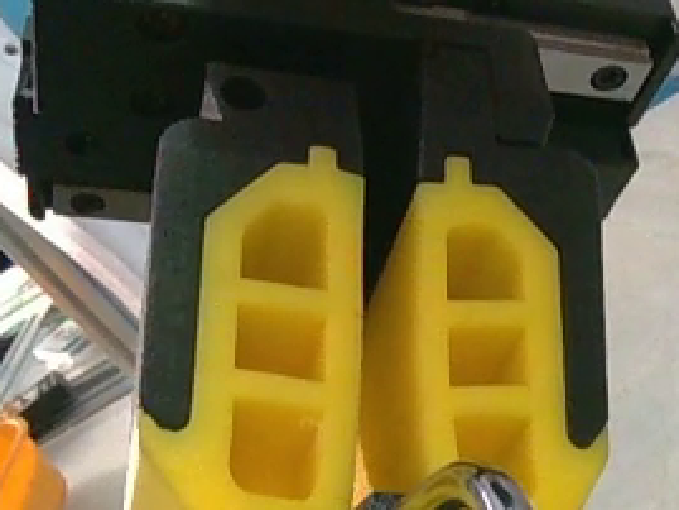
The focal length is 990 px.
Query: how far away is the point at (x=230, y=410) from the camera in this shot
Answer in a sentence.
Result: The camera is 11.5cm from the point at (x=230, y=410).
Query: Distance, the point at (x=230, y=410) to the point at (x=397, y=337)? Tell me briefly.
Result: Approximately 2.5cm.
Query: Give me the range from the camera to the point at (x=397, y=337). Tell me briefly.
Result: Close to 12.9cm.
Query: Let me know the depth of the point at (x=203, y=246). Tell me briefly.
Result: Maybe 12.0cm.
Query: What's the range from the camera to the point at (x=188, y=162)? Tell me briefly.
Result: 12.3cm from the camera.
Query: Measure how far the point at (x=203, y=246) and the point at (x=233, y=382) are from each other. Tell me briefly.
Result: Around 1.7cm.
